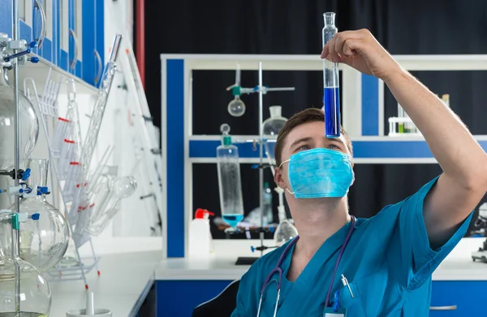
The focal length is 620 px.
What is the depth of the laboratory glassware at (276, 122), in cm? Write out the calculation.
Edges: (280, 105), (268, 135)
Actual size ≈ 14.2 cm
Apparent size = √((280 - 268)² + (135 - 105)²) = 32 px
Depth = focal length · actual size / apparent size = 620 · 14.2 / 32 = 275.1 cm
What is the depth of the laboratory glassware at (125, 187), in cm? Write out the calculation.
Edges: (114, 184), (137, 184)
Actual size ≈ 10.1 cm
Apparent size = 137 - 114 = 23 px
Depth = focal length · actual size / apparent size = 620 · 10.1 / 23 = 272.3 cm
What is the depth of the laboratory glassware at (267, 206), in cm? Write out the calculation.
Edges: (267, 182), (268, 224)
Actual size ≈ 29.4 cm
Apparent size = √((268 - 267)² + (224 - 182)²) = 42 px
Depth = focal length · actual size / apparent size = 620 · 29.4 / 42 = 434.0 cm
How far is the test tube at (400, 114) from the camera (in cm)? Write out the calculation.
Edges: (398, 103), (398, 132)
Actual size ≈ 13.0 cm
Apparent size = 132 - 103 = 29 px
Depth = focal length · actual size / apparent size = 620 · 13.0 / 29 = 277.9 cm
